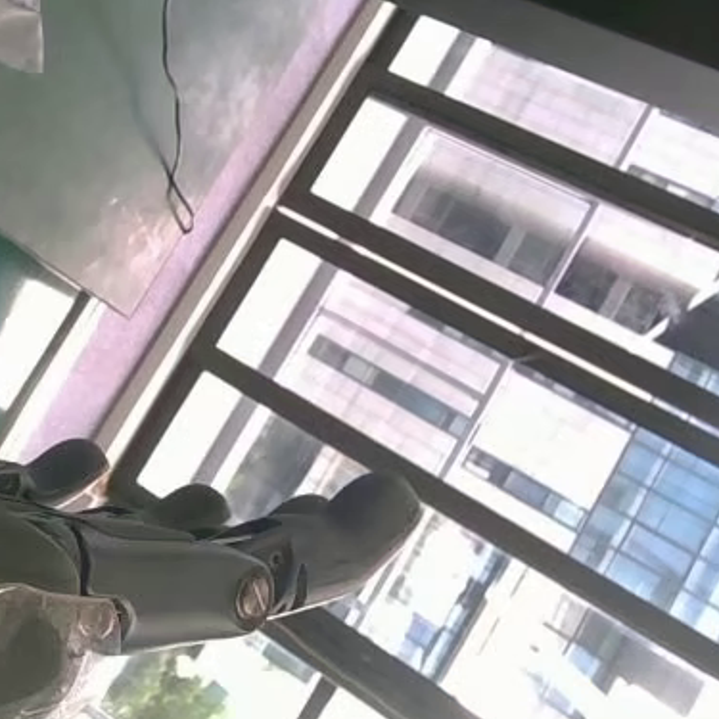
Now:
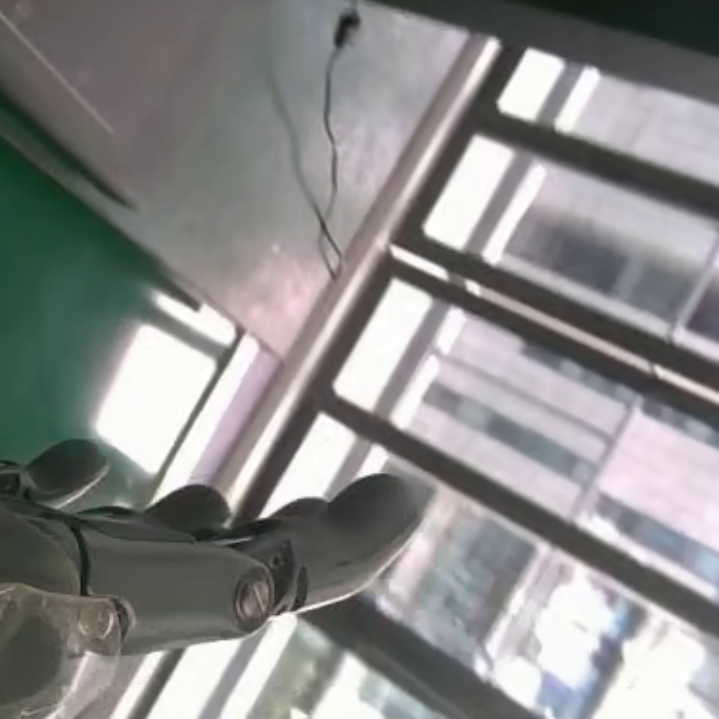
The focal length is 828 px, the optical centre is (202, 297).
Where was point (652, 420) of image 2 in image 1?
[523, 380]
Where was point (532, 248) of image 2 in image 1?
[420, 212]
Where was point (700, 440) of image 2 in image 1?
[565, 398]
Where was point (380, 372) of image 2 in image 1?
[266, 330]
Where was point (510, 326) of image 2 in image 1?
[394, 288]
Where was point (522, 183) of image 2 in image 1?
[412, 147]
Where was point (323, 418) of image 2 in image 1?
[206, 375]
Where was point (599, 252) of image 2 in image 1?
[483, 218]
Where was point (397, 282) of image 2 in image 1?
[285, 242]
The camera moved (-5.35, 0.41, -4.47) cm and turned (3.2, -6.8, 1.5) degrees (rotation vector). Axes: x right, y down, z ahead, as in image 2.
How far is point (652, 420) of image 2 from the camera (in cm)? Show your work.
Same point in image 1: (523, 380)
Lens distortion: small
With the camera's turn undone = (523, 380) rotated by (-3.2, 6.8, -1.5) degrees = (648, 423)
Parallax in x = 648 - 652 = -4 px, too small to triangulate
Depth ≈ 292.5 cm
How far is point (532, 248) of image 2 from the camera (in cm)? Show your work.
Same point in image 1: (420, 212)
Lens distortion: small
With the camera's turn undone = (420, 212) rotated by (-3.2, 6.8, -1.5) degrees = (526, 249)
Parallax in x = 526 - 532 = -6 px, too small to triangulate
Depth ≈ 332.2 cm
